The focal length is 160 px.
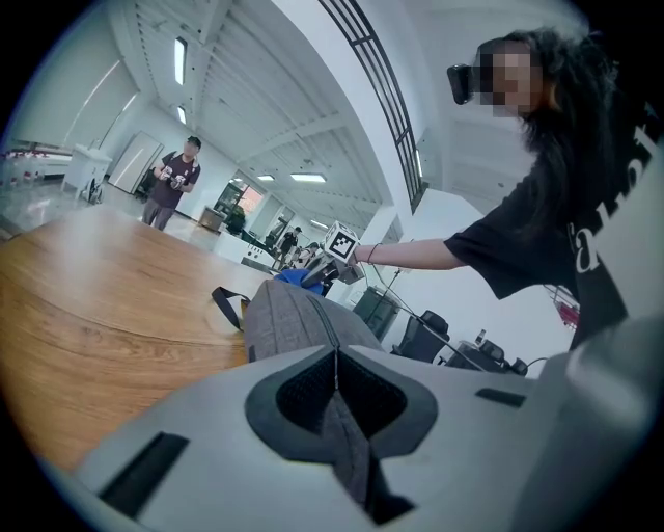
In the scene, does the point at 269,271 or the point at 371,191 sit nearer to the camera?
the point at 269,271

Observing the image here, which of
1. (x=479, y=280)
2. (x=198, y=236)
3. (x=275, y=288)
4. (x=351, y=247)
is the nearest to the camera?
(x=275, y=288)

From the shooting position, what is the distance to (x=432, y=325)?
1.661 metres

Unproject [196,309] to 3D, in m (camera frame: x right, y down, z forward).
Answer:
(-0.299, 0.091, 0.269)

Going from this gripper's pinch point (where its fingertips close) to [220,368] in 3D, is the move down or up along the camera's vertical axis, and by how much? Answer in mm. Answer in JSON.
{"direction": "down", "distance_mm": 110}

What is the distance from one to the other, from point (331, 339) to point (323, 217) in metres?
5.615

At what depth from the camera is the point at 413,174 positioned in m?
2.888

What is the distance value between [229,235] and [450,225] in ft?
16.449

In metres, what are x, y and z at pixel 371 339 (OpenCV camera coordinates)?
(0.079, 0.154, 0.312)

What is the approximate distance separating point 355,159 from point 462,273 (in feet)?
8.984

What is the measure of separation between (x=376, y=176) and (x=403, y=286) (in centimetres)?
198.4

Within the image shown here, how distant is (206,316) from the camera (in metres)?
0.276

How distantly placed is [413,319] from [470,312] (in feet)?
4.700

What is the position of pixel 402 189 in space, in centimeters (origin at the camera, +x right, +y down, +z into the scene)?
(118.1, -135.8, 246.8)

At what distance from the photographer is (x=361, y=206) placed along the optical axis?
3494mm

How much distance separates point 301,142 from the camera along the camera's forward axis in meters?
2.455

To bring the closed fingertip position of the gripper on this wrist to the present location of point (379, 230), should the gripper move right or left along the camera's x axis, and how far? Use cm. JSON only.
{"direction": "right", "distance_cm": 72.2}

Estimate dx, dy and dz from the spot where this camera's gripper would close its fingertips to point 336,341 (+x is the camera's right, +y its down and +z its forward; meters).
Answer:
(-0.005, 0.053, 0.102)

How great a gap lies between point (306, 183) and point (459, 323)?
4.912m

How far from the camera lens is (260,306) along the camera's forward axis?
0.901 feet

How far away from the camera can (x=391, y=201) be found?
240.9 centimetres

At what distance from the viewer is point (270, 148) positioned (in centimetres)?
272.2

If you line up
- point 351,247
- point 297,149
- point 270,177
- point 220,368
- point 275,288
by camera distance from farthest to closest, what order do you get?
point 270,177
point 297,149
point 351,247
point 275,288
point 220,368

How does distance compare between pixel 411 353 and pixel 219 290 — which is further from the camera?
pixel 411 353

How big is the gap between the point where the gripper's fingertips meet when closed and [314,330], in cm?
11.8

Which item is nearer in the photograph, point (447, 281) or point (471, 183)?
point (447, 281)

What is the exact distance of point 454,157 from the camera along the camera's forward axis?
11.841 feet
